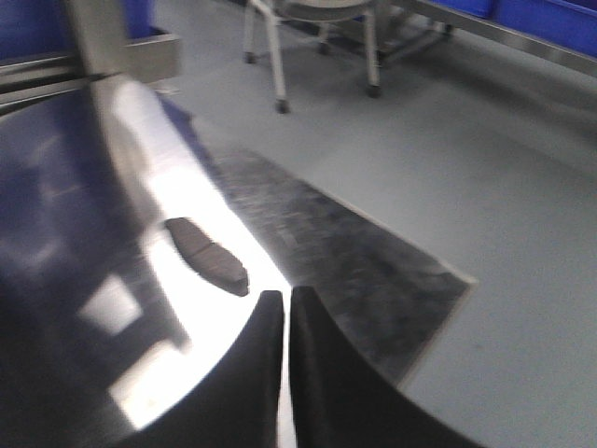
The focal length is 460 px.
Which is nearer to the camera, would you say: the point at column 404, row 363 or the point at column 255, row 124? point at column 404, row 363
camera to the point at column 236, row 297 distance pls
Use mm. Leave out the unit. 387
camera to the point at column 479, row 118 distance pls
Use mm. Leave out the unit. 2190
